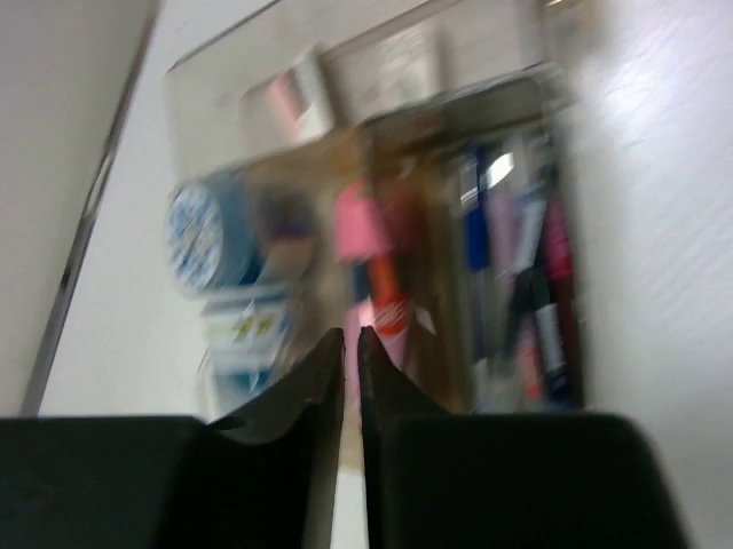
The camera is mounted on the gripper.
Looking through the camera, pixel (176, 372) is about 427 mm away.
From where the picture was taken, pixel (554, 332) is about 212 mm away.
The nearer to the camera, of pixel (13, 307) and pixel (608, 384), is pixel (608, 384).
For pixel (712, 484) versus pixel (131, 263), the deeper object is pixel (131, 263).
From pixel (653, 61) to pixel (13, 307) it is 695 mm.
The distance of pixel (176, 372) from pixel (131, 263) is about 126 mm.
